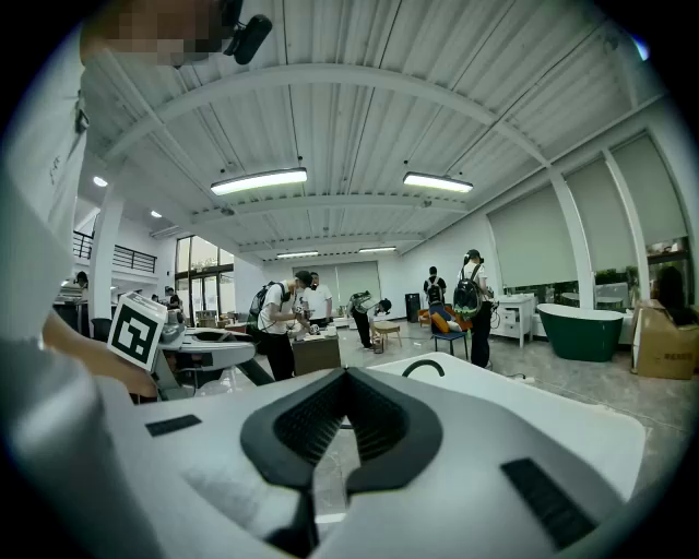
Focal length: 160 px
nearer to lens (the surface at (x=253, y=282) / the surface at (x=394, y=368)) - The surface at (x=394, y=368)
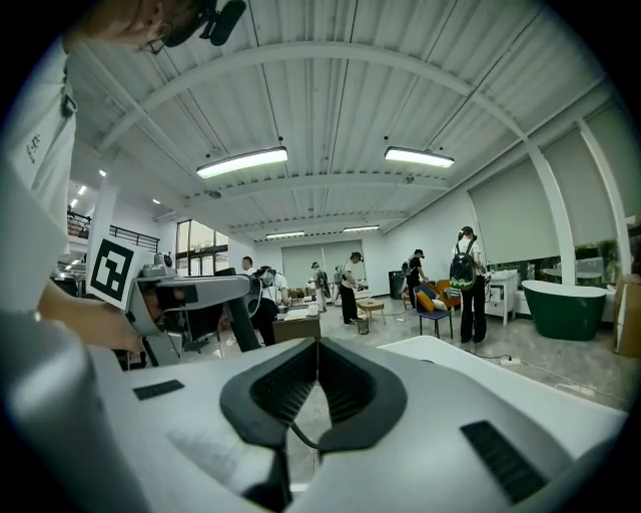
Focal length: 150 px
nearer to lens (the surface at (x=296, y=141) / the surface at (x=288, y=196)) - The surface at (x=296, y=141)
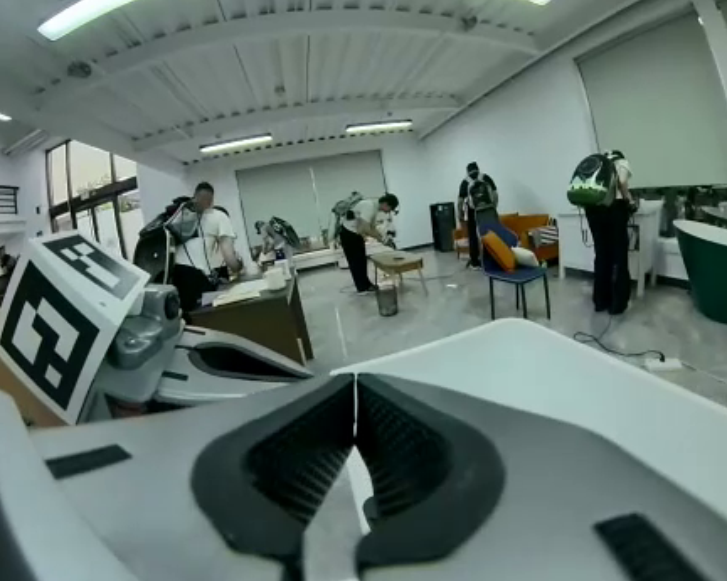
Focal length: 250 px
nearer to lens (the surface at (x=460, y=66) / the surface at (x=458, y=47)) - The surface at (x=458, y=47)
